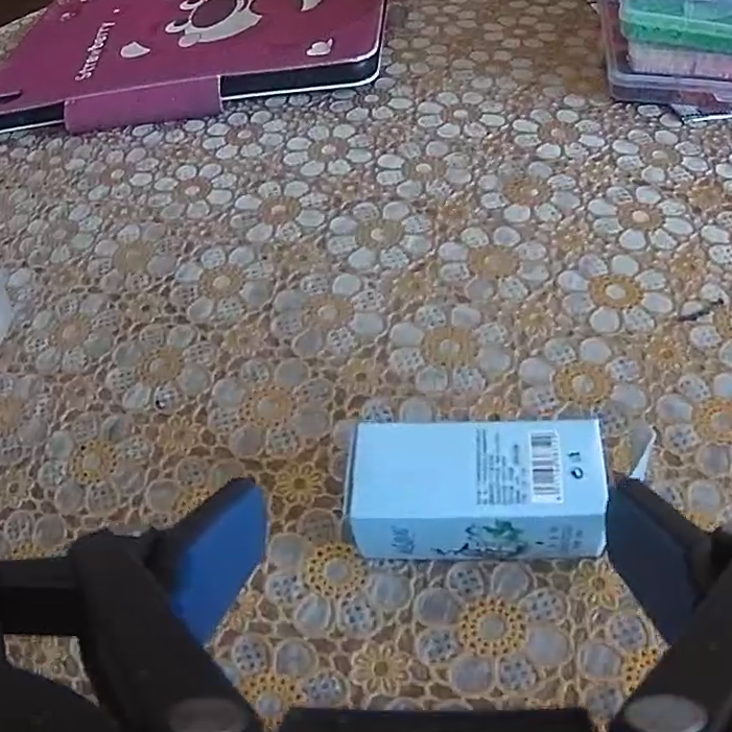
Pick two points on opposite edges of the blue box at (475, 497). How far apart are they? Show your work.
True size ~ 3.9 cm
Edges: (474, 422), (476, 558)
Size in the image = sqrt((476 - 474)**2 + (558 - 422)**2) = 136 px
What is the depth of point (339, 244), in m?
0.315
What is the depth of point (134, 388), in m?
0.270
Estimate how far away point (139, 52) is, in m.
0.407
